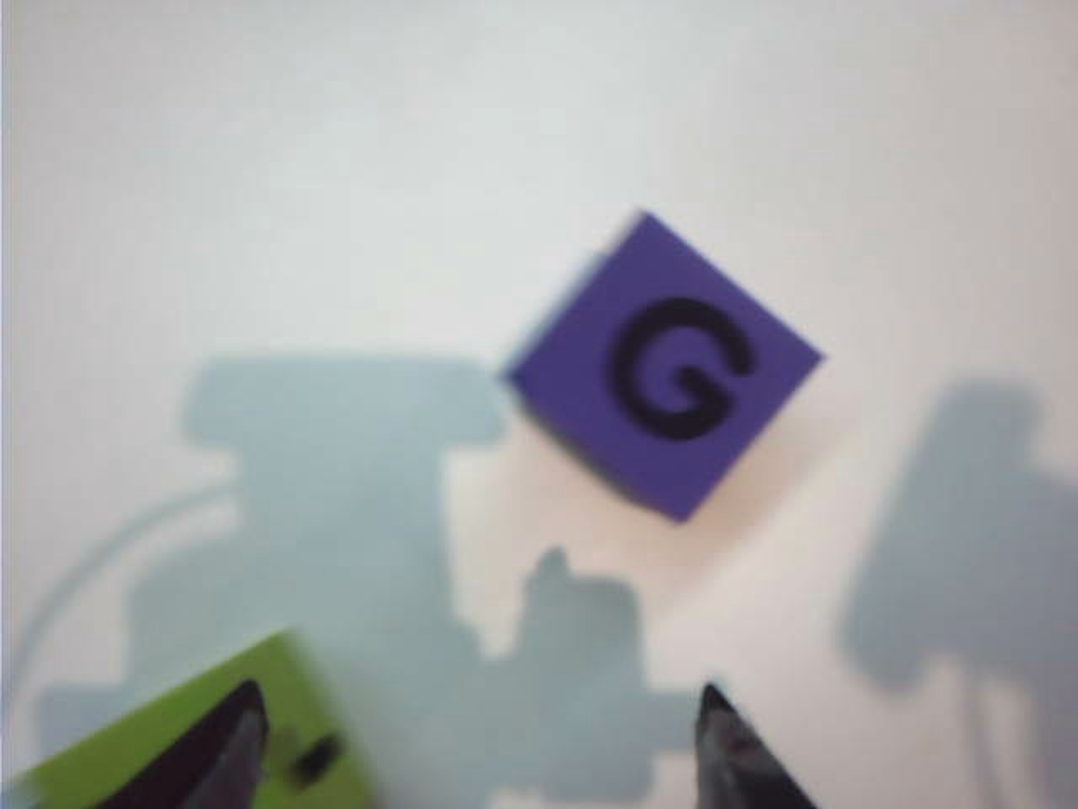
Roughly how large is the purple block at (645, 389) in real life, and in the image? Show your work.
Physical size ~ 4.5 cm
Edge pixels: (589, 457), (734, 283)
Apparent size = sqrt((734 - 589)**2 + (457 - 283)**2) = 226 px
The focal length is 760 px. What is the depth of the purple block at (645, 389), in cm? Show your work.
Depth = focal length * physical size / apparent size = 760 * 4.5 / 226 = 15.1 cm
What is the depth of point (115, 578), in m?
0.203
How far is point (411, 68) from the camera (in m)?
0.202
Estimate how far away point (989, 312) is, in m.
0.204
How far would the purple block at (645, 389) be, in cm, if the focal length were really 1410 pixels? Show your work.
Depth = focal length * physical size / apparent size = 1410 * 4.5 / 226 = 28.1 cm
